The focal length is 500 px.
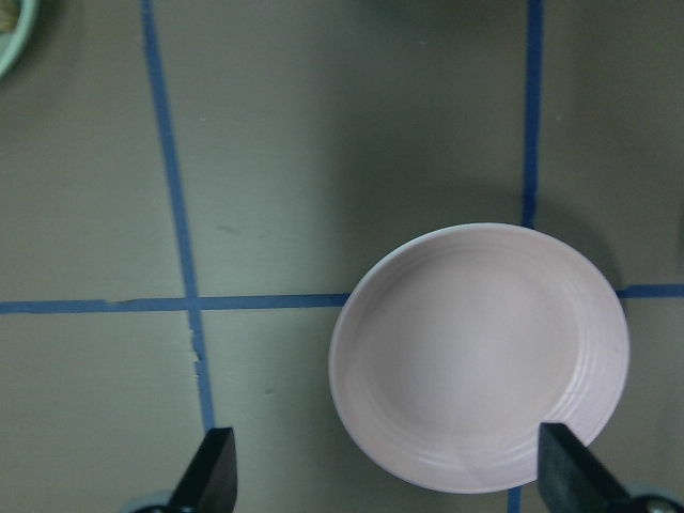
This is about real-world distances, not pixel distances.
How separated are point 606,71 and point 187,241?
0.975ft

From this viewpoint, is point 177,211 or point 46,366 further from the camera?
point 46,366

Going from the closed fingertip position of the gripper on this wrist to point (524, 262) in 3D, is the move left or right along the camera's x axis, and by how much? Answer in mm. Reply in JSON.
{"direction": "right", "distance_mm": 106}

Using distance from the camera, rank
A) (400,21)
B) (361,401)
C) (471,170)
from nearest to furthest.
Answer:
(400,21) → (471,170) → (361,401)

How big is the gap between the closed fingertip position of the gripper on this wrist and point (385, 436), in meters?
0.22

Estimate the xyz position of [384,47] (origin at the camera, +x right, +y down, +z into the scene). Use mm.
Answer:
(25, -133, 311)

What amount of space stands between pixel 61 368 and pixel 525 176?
14.47 inches

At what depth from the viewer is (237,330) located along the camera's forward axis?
0.37m

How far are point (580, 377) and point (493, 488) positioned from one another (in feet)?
0.33

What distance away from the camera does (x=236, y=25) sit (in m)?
0.31

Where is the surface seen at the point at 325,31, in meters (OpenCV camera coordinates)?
(-0.012, -0.142, 0.310)

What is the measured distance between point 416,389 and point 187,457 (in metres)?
0.19

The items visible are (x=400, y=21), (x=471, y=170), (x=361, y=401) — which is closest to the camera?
(x=400, y=21)

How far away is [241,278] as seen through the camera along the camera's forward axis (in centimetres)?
35.5

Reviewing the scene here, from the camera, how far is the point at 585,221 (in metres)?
0.34

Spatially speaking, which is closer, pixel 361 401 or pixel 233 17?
pixel 233 17

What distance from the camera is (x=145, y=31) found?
31.4cm

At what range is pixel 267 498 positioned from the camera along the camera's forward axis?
15.86 inches

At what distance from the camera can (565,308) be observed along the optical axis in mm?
336

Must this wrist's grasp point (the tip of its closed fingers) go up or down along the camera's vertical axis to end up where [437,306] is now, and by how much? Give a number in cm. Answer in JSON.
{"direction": "up", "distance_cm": 2.4}

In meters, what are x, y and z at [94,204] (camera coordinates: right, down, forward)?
(-0.174, -0.038, 0.345)

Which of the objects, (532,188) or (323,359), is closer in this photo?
(532,188)

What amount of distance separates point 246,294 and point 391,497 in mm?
203

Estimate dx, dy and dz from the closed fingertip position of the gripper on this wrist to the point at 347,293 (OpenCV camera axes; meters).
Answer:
(-0.010, -0.032, 0.195)

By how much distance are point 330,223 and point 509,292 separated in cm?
13.2

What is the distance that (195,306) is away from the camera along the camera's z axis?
0.36m

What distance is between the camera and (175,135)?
33.0cm
